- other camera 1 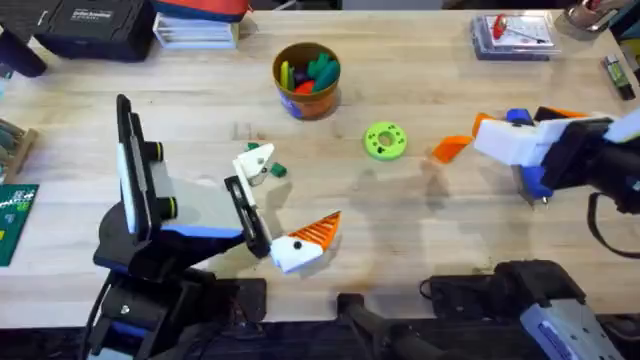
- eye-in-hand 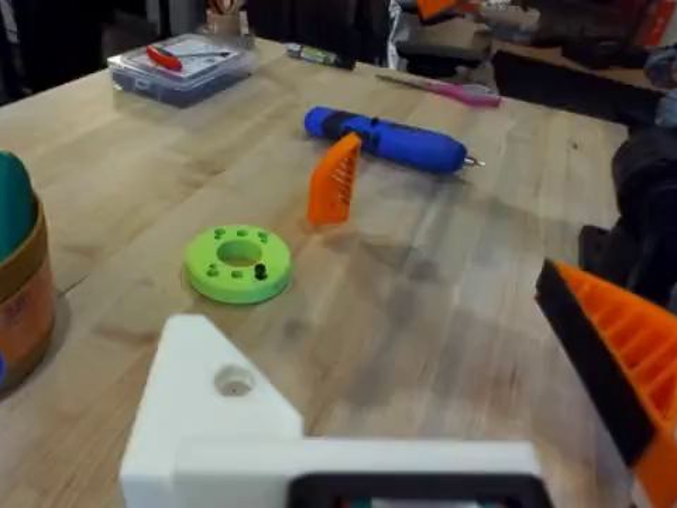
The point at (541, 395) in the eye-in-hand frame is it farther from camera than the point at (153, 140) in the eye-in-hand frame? No.
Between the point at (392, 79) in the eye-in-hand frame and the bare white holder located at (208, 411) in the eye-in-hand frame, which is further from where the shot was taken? The point at (392, 79) in the eye-in-hand frame.
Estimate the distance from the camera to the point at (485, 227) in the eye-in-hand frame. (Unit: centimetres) 56.0 cm.
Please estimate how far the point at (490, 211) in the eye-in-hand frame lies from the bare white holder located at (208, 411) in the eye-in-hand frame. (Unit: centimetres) 53.3 cm.
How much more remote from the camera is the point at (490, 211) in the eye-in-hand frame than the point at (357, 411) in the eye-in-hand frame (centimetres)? 24.5 cm.
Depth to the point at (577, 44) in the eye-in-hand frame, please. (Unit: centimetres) 191.4 cm.
